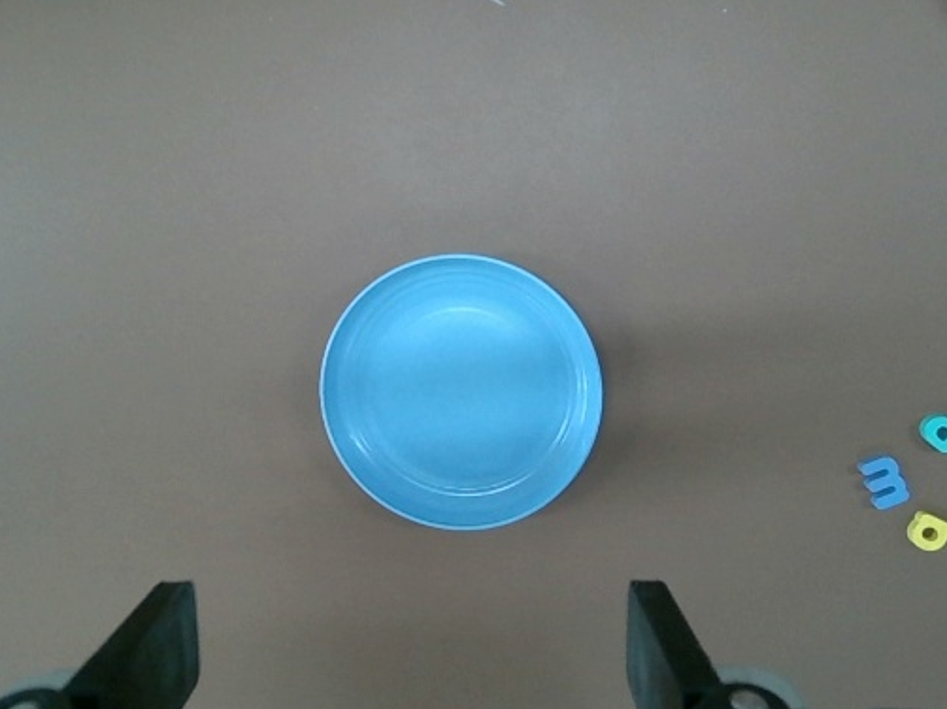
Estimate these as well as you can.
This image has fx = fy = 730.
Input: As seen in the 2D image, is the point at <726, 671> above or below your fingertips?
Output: below
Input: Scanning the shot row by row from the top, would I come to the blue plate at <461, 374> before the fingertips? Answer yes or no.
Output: yes
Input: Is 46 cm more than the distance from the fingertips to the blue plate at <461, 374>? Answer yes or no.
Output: yes
